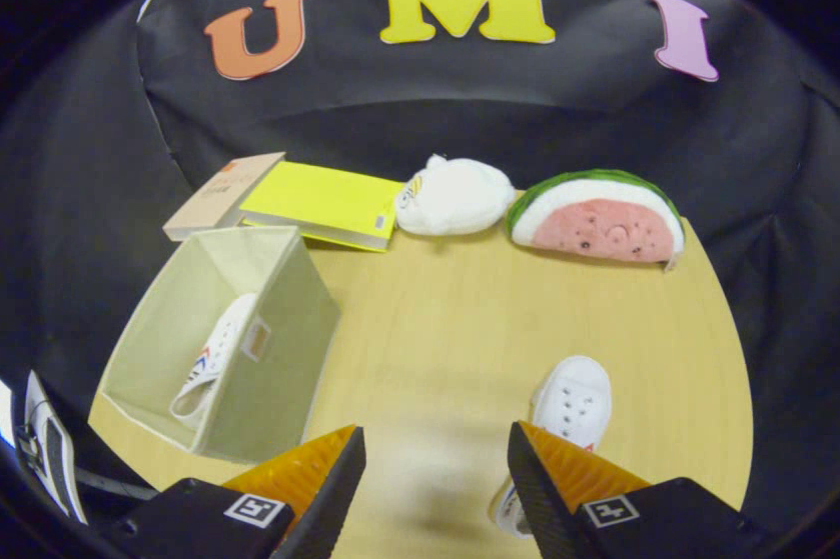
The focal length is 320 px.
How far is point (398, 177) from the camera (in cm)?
72.0
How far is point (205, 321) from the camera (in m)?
0.368
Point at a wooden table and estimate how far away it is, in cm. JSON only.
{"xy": [443, 331], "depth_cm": 41.3}
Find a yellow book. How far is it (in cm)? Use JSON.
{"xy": [319, 202], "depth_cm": 49.6}
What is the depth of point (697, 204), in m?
0.598
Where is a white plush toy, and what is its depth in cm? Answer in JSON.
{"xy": [452, 196], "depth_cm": 45.0}
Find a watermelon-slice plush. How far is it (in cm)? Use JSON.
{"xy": [597, 221], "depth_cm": 40.7}
